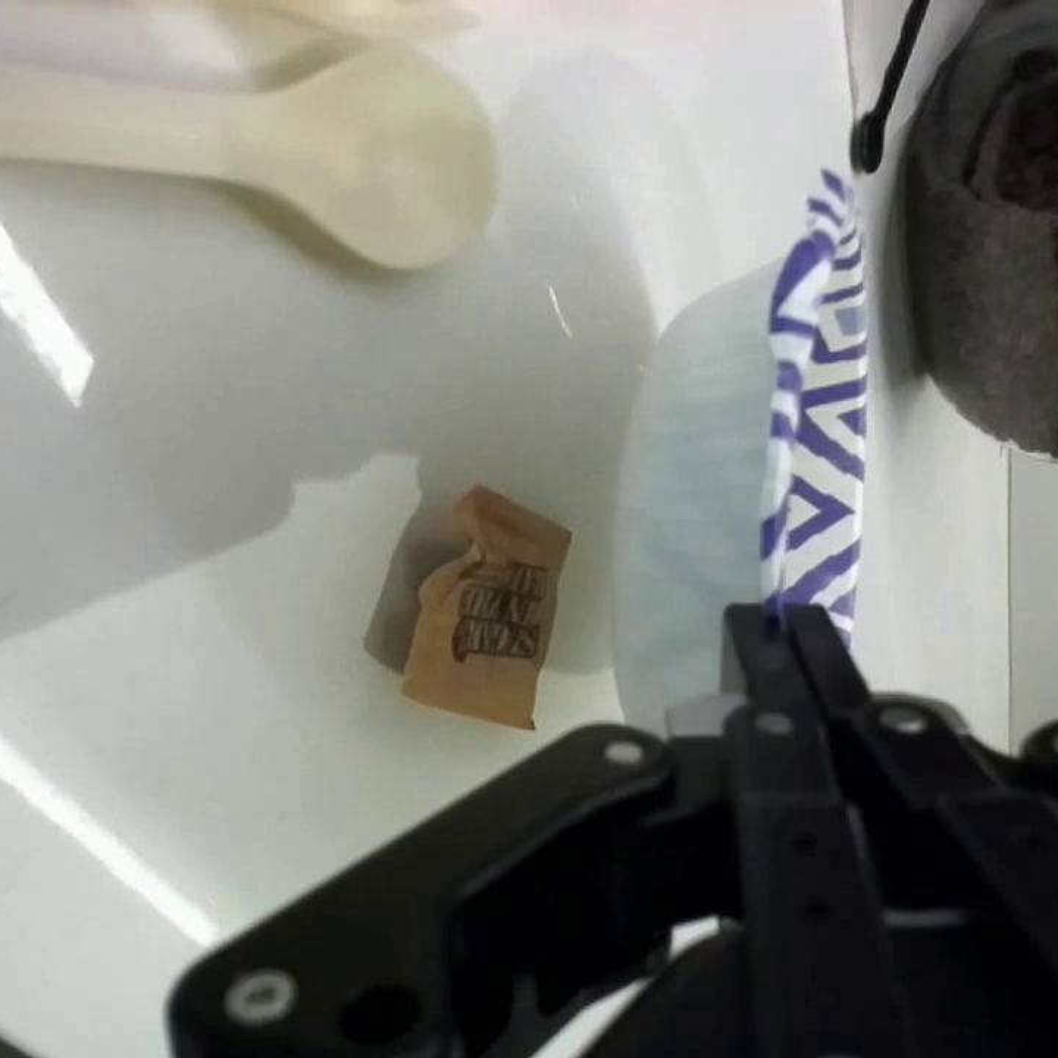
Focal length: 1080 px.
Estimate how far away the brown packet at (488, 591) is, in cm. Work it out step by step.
Real size ≈ 4.7 cm
Edge pixels: (464, 715), (508, 497)
Size in pixels = sqrt((508 - 464)^2 + (715 - 497)^2) = 222 px
Depth = focal length * real size / size in pixels = 1080 * 4.7 / 222 = 22.9 cm
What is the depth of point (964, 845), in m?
0.10
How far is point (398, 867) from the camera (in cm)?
10.0
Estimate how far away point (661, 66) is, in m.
0.27
